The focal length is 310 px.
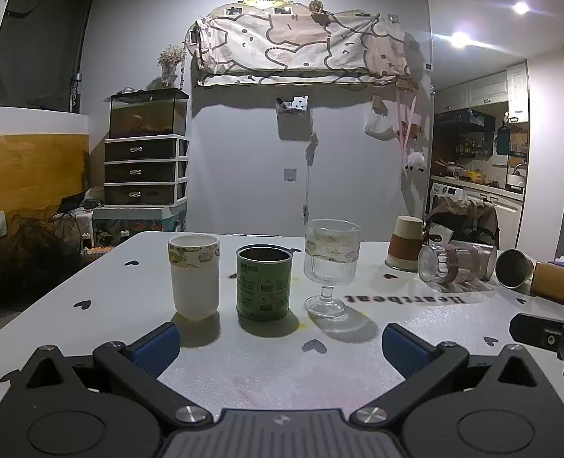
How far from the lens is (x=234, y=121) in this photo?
4.241 ft

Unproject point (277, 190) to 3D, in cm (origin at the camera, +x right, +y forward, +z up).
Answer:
(-1.8, 137.1, 17.1)

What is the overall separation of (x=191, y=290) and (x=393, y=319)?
0.28 meters

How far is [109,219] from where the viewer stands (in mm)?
1076

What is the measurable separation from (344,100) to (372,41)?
0.33 meters

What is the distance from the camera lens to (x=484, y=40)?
1505 millimetres

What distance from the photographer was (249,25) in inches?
45.99

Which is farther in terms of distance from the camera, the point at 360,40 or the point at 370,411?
the point at 360,40

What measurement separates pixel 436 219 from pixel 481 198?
4.565 ft

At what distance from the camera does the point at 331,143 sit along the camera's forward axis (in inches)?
51.92

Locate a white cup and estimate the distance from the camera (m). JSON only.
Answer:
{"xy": [194, 276], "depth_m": 0.350}

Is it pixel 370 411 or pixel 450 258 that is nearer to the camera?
pixel 370 411

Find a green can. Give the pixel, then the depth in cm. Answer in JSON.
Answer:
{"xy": [263, 283], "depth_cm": 37.3}

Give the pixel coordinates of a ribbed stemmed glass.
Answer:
[331, 266]

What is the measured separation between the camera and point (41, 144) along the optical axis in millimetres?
933

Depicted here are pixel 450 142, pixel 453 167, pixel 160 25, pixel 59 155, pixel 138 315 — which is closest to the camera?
pixel 138 315

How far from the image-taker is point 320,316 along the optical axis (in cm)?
40.5

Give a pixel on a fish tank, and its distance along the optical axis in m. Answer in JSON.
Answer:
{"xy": [148, 115], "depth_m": 1.104}

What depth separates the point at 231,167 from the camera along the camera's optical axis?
1344 millimetres

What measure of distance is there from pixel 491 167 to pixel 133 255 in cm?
332.1

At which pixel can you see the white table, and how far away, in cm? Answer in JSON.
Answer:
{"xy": [265, 368], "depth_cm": 28.9}

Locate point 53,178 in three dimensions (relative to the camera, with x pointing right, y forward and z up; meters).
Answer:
(-0.974, 1.038, 0.242)
